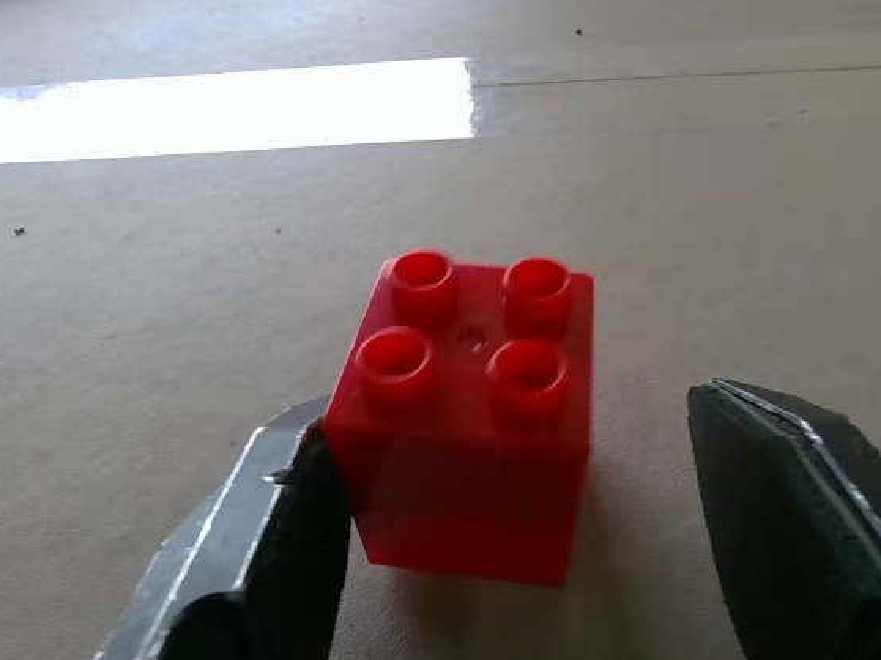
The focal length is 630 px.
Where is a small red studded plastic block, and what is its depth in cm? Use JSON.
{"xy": [459, 413], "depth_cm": 7.6}
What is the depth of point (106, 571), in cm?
10.1
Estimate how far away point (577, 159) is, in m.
0.170
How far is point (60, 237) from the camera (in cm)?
16.8
